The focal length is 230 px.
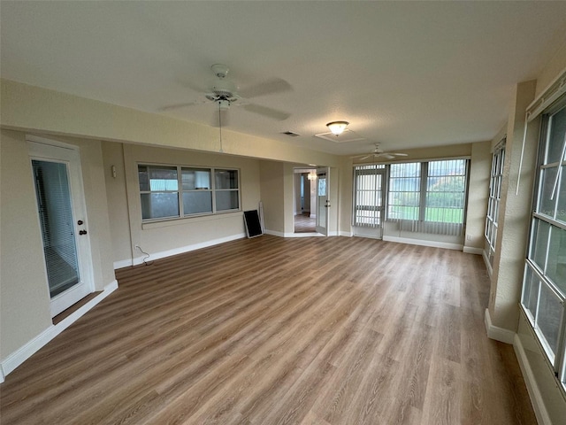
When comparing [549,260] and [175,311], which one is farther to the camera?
[175,311]

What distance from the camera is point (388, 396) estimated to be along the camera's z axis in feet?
5.65

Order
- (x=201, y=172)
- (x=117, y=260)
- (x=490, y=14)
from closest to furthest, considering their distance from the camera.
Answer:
(x=490, y=14) < (x=117, y=260) < (x=201, y=172)

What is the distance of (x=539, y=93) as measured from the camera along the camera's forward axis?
184 centimetres

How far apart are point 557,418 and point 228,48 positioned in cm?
302

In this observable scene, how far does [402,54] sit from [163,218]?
5058 millimetres

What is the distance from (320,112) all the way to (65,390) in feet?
11.5

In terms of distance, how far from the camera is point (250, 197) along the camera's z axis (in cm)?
703

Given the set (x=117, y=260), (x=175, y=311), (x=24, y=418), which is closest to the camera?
(x=24, y=418)

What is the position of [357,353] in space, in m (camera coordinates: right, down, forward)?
(0.69, 1.31, 2.15)

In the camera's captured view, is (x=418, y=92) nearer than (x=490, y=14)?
No

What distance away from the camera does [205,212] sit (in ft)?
19.6

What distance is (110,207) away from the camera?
14.0ft

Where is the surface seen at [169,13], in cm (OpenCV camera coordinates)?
(-59, -104, 122)

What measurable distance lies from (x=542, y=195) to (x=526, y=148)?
0.43m

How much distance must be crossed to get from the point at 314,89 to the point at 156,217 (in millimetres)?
4343

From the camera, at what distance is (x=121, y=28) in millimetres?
1326

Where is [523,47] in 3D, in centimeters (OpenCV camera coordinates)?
(159, -109, 154)

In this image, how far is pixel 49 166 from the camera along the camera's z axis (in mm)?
2666

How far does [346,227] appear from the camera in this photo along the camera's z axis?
7062 mm

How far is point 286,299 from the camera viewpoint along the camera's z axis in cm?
317

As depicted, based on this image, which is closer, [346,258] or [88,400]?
[88,400]

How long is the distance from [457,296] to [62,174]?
538cm
